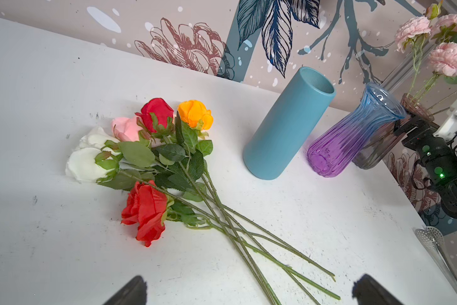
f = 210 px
Prompt: If the gripper were lined up over the red rose at (147, 201) but meant to reach the blue vase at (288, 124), which way should it shift in the image, left or right?
Response: right

Prompt: If I exchange the positions of the blue vase and the red rose at (147, 201), which way does the red rose at (147, 201) travel in this photo, left or right?
Response: right

